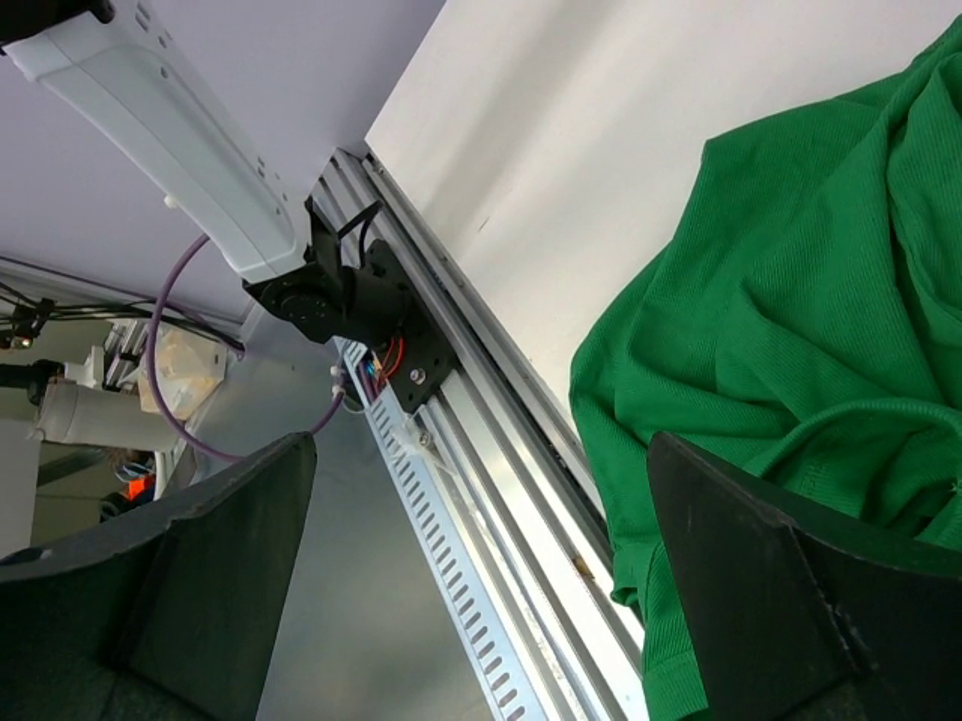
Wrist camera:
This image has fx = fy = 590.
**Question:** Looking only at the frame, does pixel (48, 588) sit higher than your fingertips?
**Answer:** no

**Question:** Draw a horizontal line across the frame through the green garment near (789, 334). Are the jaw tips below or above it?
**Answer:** below

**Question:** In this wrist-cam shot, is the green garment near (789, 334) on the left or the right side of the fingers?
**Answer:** right

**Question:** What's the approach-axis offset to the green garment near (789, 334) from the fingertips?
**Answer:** 10.4 centimeters

